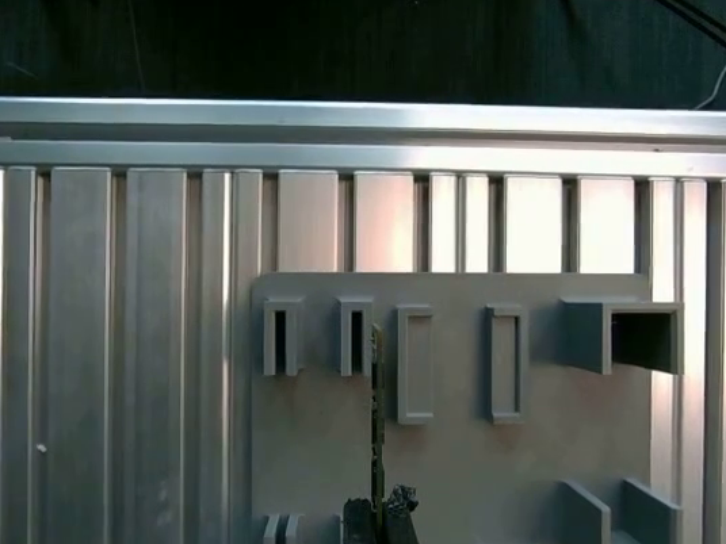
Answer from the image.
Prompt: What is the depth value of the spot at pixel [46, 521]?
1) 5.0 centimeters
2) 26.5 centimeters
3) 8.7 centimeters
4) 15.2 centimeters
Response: 2

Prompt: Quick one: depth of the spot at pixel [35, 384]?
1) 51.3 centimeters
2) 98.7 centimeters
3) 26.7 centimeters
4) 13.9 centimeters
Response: 3

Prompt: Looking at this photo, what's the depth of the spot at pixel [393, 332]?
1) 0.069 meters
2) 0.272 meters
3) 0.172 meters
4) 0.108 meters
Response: 2

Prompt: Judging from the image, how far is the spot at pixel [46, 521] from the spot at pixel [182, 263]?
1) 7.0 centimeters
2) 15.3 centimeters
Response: 2

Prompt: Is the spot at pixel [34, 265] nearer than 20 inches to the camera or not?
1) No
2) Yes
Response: 2

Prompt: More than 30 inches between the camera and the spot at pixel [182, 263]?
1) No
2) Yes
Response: 1

